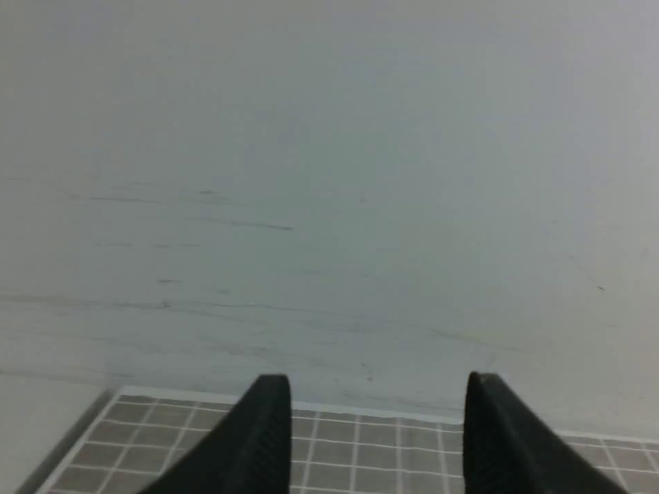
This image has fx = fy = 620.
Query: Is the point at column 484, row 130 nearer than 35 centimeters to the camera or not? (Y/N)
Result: N.
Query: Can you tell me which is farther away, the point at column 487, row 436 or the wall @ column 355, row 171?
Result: The wall @ column 355, row 171.
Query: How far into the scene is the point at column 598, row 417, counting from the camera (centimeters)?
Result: About 63.9 centimeters.
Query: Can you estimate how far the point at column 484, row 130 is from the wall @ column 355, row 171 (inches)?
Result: About 4.6 inches.
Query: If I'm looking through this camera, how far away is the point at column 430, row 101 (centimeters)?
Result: About 52.1 centimeters.
